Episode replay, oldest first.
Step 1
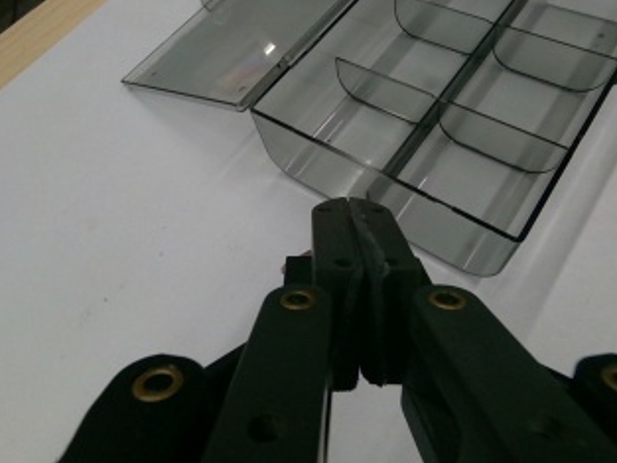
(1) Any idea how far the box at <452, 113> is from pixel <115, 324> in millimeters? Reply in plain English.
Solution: Roughly 190 mm in a straight line.
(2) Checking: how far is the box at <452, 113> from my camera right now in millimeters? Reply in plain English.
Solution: The box at <452, 113> sits about 209 mm away.
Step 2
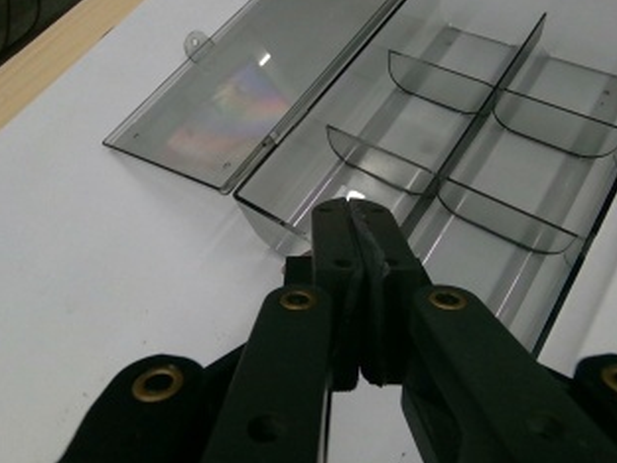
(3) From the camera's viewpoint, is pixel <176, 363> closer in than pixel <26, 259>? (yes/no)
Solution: Yes.
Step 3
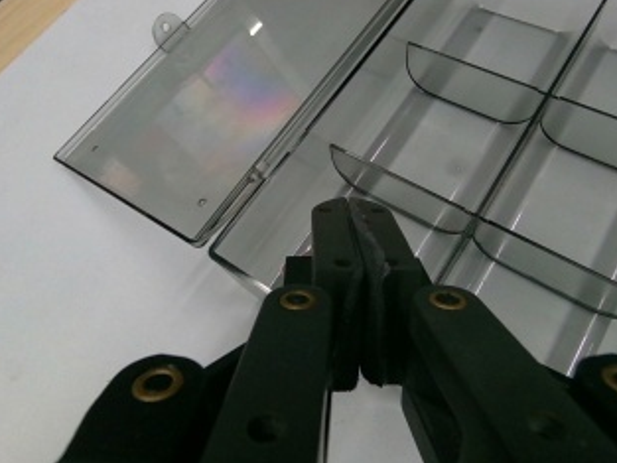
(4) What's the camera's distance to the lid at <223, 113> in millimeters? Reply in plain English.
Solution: 212 mm, roughly.
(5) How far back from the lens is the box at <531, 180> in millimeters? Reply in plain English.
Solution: About 167 mm from the camera.
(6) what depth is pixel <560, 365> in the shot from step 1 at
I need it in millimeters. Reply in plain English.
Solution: It's 161 mm away.
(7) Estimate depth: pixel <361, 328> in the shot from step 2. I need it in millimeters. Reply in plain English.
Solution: Somewhere near 86 mm.
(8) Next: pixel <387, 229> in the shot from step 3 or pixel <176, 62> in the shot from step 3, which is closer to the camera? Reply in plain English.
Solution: Going with pixel <387, 229> in the shot from step 3.
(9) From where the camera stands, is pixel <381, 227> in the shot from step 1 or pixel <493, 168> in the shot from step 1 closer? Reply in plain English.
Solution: The nearer one is pixel <381, 227> in the shot from step 1.
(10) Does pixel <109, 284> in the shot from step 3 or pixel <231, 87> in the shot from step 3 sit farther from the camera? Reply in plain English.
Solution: Pixel <231, 87> in the shot from step 3 is the farther one.
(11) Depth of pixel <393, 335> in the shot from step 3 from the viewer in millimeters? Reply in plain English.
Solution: Roughly 84 mm.
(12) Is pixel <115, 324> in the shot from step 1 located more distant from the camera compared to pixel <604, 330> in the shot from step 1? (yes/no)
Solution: Yes.
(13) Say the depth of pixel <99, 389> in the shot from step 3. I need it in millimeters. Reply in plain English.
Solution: 167 mm, roughly.
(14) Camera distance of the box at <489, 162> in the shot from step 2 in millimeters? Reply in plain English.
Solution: Roughly 210 mm from the viewpoint.
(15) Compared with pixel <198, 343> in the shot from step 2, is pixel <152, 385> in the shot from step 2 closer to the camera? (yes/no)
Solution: Yes.
